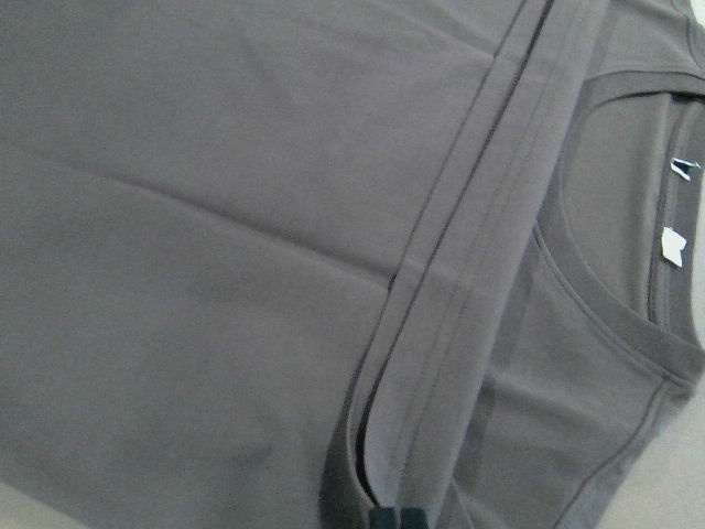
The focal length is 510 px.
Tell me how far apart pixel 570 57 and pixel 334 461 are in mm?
268

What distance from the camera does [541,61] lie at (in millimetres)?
300

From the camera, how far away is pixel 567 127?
11.19 inches

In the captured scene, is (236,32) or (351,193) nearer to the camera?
(351,193)

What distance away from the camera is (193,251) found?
216mm

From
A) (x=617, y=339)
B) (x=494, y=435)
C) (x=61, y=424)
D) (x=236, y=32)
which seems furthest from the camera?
(x=236, y=32)

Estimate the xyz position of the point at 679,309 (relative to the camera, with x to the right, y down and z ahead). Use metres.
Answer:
(0.163, 0.023, 0.255)

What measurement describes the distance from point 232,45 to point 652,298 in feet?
0.81

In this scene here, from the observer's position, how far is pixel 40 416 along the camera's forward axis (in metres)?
0.18

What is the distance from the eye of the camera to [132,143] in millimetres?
229

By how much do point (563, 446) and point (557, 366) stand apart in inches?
1.36

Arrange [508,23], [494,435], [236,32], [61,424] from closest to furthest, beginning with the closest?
[61,424]
[494,435]
[236,32]
[508,23]

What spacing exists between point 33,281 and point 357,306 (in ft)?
0.42

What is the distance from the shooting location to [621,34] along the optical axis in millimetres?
325

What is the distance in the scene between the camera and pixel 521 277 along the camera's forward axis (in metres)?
0.24

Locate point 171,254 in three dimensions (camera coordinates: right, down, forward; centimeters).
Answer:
(-7.7, -0.4, 21.4)

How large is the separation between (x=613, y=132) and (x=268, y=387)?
0.24 m

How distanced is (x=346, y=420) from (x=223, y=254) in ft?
0.28

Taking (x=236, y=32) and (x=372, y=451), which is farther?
(x=236, y=32)

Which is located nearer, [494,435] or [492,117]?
[494,435]

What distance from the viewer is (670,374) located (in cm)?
24.0

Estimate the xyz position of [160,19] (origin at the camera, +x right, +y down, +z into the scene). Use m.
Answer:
(-0.098, -0.123, 0.257)

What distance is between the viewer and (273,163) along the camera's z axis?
24.0 centimetres
